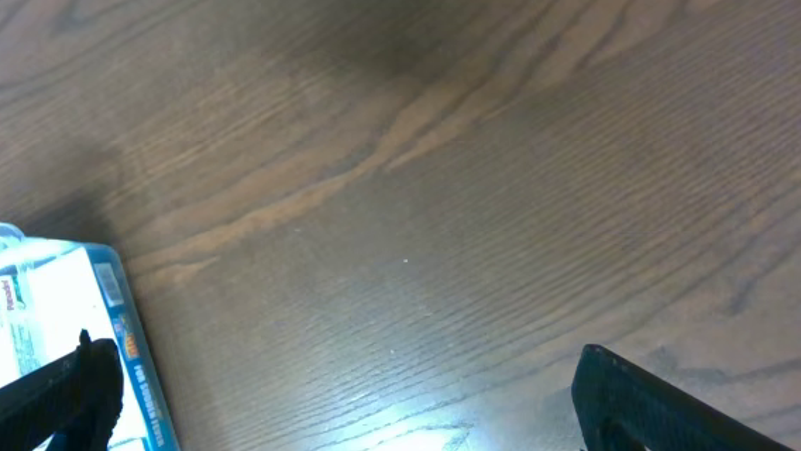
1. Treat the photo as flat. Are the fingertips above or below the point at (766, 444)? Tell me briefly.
The fingertips appear above the point at (766, 444) in the photo.
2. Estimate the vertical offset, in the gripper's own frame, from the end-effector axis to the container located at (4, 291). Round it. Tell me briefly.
Move the gripper 11 centimetres down.
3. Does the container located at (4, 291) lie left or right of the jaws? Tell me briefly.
Left, no doubt.
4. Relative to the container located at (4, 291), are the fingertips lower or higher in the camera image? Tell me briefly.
In the camera image, the fingertips appear lower than the container located at (4, 291).
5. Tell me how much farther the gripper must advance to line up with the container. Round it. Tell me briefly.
About 19 centimetres, forward only.
